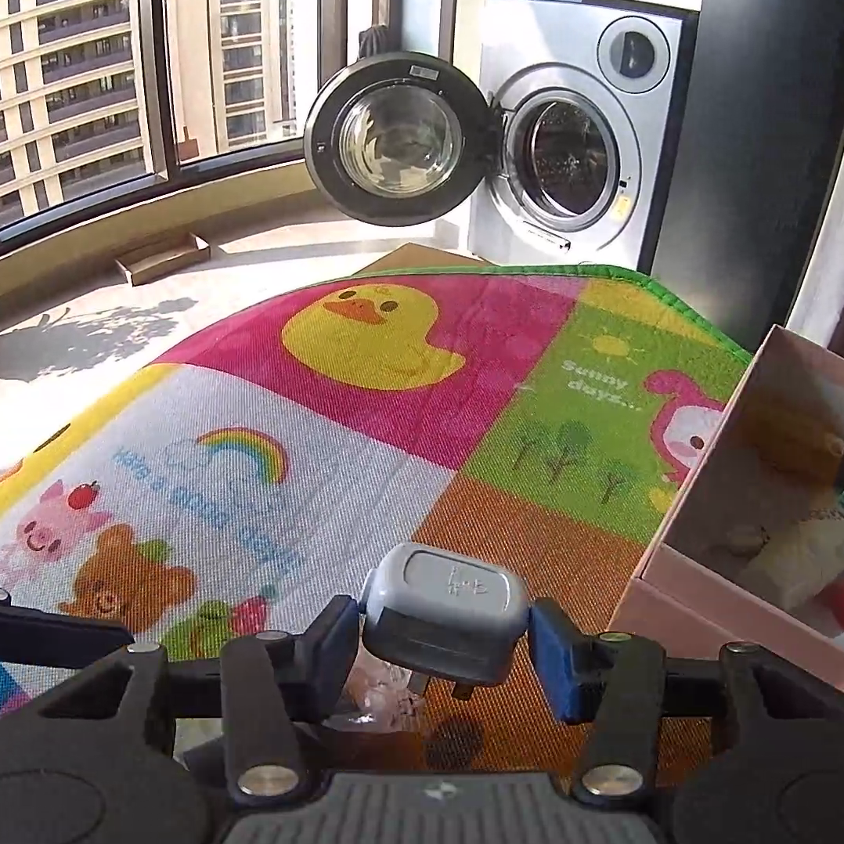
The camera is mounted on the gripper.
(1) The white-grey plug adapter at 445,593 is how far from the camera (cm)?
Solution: It's roughly 12.9 cm from the lens.
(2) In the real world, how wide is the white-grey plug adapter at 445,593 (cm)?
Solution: Just about 3.7 cm.
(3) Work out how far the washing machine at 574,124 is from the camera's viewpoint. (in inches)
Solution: 49.4 in from the camera.
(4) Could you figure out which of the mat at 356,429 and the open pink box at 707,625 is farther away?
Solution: the mat
